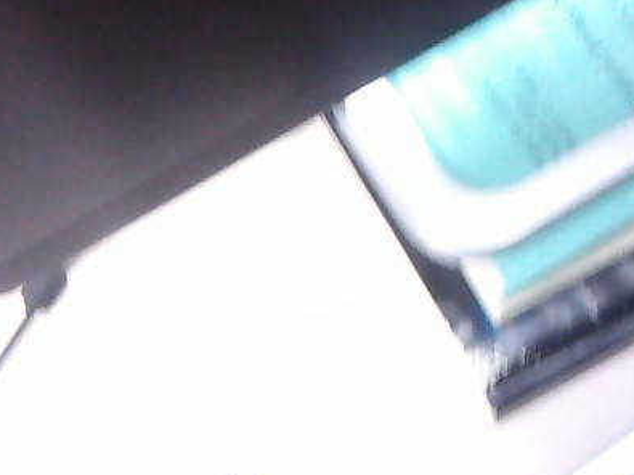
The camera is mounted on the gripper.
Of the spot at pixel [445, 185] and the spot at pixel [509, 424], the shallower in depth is the spot at pixel [445, 185].
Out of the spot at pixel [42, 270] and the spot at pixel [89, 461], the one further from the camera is the spot at pixel [89, 461].
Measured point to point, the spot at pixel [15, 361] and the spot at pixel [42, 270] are 206mm apart.
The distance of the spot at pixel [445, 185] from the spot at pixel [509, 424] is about 136mm.
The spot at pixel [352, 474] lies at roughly 345mm from the camera.
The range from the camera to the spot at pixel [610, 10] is 286mm.
